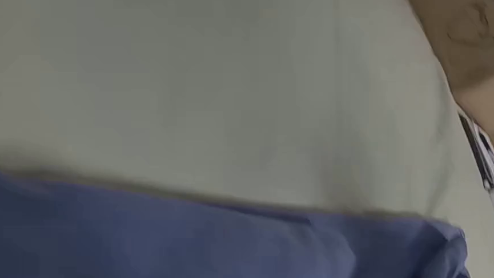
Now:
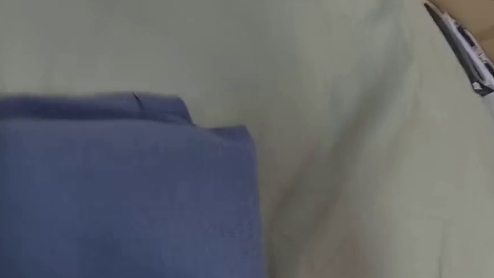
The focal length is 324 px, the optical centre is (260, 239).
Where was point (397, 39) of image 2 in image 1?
[445, 155]
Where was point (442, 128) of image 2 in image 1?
[463, 219]
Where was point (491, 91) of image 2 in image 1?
out of view
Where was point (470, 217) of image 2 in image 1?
out of view
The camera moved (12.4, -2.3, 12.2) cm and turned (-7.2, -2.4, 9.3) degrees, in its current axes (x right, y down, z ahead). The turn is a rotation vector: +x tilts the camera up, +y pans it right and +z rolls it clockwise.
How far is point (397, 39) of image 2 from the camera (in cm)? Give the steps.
Same point in image 1: (445, 155)
Lens distortion: too large to triangulate
Depth by eye ≈ 24.9 cm
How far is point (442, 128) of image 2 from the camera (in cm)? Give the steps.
Same point in image 1: (463, 219)
Lens distortion: too large to triangulate
Depth by eye ≈ 25.6 cm
